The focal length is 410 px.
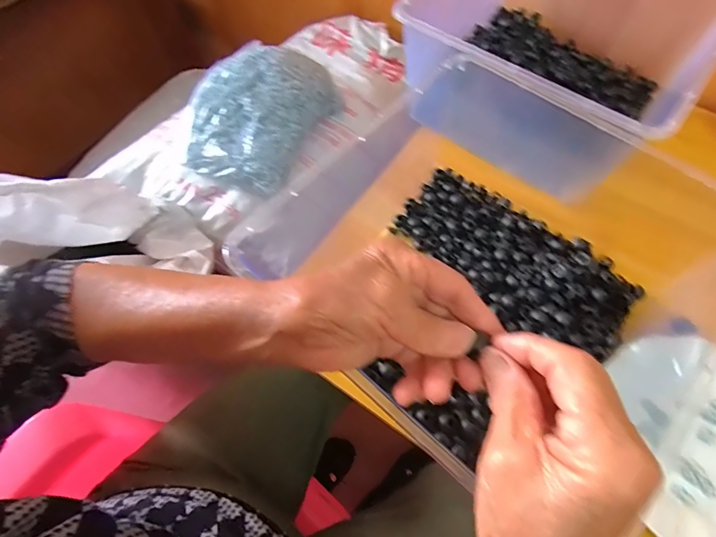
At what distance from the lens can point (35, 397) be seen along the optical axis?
25.8 centimetres

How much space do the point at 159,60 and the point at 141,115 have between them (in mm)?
185

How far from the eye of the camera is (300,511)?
50.0 cm

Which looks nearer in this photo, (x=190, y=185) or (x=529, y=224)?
(x=529, y=224)

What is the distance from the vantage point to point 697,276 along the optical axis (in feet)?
1.205

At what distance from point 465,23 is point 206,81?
1.190ft

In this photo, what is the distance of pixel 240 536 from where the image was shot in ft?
1.101

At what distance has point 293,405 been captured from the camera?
0.486 metres

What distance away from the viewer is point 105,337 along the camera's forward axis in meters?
0.251

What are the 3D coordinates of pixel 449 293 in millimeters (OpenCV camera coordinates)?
(52, 14, 229)

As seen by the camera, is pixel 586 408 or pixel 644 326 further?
pixel 644 326

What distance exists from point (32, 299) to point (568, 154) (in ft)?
1.697

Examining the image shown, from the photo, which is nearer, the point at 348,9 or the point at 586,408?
the point at 586,408

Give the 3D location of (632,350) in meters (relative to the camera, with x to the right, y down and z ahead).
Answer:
(0.259, 0.077, 0.383)

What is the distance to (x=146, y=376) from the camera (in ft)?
2.150

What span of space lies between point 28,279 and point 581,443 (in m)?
0.315

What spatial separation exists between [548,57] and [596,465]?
0.568 m

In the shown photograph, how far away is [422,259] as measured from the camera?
227mm

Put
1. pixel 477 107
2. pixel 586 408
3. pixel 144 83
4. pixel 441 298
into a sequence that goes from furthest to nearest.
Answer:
pixel 144 83 > pixel 477 107 > pixel 441 298 > pixel 586 408

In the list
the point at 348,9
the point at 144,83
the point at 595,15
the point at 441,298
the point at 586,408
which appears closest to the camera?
the point at 586,408

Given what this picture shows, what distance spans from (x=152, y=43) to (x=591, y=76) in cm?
94.8

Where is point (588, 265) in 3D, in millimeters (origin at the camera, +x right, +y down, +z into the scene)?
(228, -3, 400)

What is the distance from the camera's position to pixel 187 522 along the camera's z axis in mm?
322
